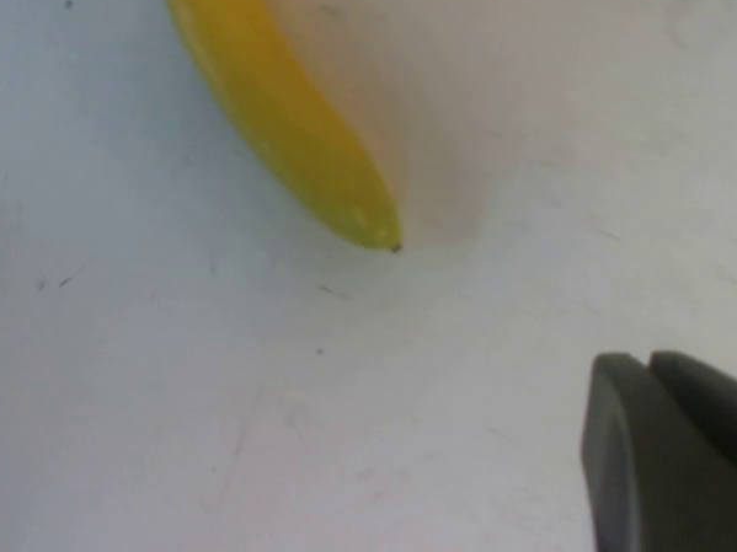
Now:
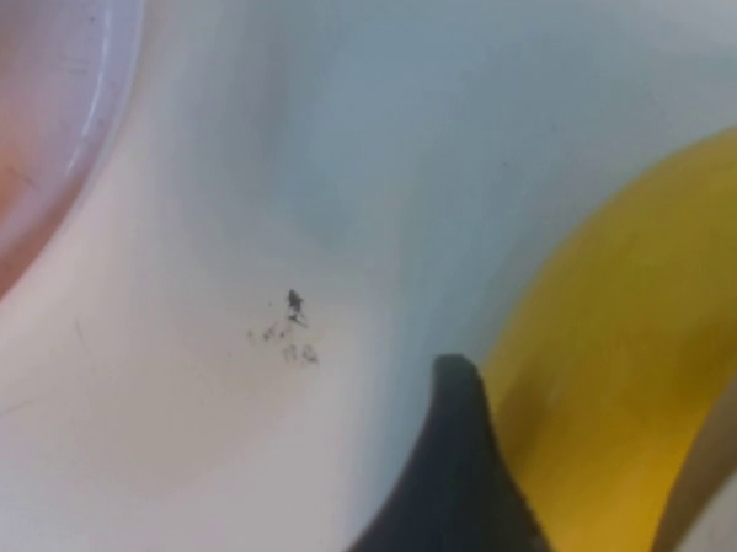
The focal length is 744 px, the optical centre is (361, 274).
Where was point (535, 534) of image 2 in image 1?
on the gripper
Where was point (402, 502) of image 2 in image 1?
on the gripper
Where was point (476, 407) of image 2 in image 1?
on the gripper
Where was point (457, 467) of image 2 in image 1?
on the gripper
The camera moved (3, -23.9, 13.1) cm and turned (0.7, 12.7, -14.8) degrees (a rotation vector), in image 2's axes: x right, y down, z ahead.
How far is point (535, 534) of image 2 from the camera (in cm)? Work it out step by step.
In image 1: it moves with the camera, so can't triangulate
Depth ≈ 6.9 cm
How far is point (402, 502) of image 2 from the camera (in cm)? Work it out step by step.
In image 1: it moves with the camera, so can't triangulate
Depth ≈ 7.3 cm
